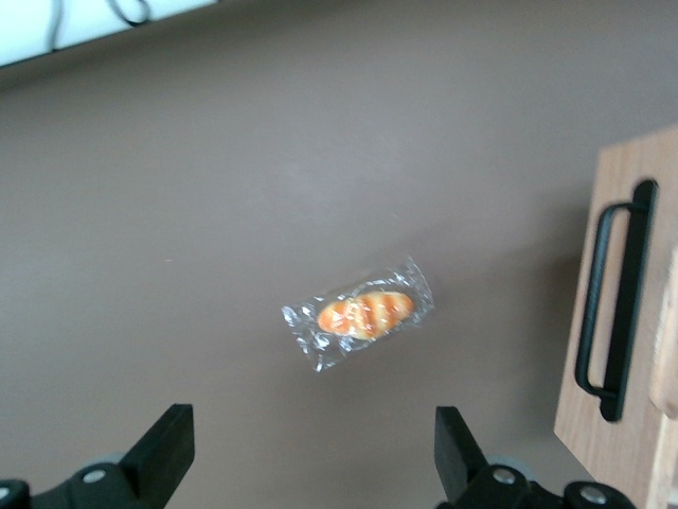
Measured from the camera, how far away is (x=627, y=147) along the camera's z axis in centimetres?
37.1

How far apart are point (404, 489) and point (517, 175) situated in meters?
0.480

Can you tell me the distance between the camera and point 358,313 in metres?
0.563

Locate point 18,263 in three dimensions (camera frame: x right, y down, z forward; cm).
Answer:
(-46.2, 0.5, 58.3)

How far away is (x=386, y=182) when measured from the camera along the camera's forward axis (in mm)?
575

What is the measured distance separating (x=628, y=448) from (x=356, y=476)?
14.94 inches

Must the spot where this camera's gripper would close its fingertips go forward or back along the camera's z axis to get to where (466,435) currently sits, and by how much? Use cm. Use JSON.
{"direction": "back", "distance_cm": 4.0}

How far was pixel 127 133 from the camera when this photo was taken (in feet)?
1.862

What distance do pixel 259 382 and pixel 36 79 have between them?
20.56 inches

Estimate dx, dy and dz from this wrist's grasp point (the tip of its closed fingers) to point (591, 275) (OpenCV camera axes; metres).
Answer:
(0.239, -0.039, 0.207)

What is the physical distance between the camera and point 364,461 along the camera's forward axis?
0.599 meters

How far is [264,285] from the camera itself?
0.587 metres

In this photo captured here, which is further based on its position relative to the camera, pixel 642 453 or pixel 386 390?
pixel 386 390

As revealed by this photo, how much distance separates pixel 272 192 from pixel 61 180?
0.304 meters

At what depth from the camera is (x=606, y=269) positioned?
0.370m

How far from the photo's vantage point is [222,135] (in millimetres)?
572

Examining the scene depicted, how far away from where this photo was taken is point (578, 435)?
396 mm

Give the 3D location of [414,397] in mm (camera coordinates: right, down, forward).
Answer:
(105, 197, 592)

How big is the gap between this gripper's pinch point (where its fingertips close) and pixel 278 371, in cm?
45.0

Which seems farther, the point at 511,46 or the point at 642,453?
the point at 511,46

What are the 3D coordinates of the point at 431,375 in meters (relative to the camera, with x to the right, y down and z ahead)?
(0.129, 0.167, 0.592)

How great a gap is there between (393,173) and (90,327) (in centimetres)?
49.1

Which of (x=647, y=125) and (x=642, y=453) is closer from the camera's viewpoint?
(x=642, y=453)

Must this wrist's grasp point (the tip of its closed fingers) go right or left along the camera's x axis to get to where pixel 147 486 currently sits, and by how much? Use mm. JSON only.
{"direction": "left", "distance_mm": 43}

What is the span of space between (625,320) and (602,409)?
0.084 m
